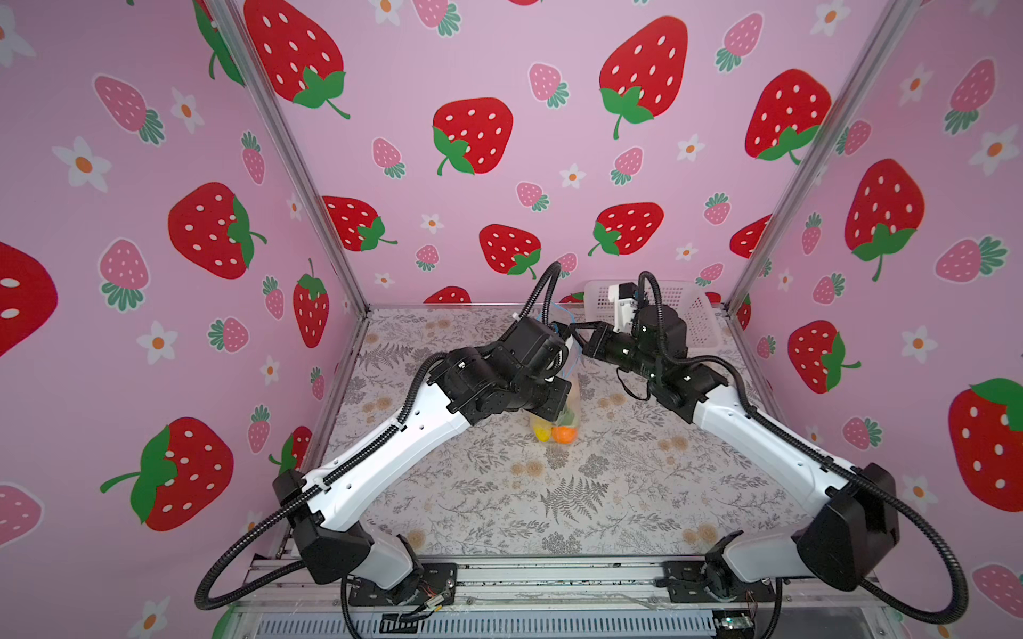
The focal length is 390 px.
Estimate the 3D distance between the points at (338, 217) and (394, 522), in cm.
77.4
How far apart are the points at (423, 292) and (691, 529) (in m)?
0.967
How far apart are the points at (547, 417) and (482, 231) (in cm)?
66.4
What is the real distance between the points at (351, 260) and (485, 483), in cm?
74.9
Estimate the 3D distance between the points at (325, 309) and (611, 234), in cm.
82.5
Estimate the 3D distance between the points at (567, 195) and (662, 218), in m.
0.273
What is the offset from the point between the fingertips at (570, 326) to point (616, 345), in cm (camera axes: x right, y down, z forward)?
6.7, 3.6, -9.3
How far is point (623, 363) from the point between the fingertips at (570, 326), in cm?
14.3
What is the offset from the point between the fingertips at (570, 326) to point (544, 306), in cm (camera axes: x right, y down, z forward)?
-5.9, -2.3, -17.0
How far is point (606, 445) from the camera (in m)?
0.945
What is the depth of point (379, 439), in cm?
42.4
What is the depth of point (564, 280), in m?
1.201
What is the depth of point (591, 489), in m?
0.876
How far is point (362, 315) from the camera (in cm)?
126.5
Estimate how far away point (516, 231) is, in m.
1.083
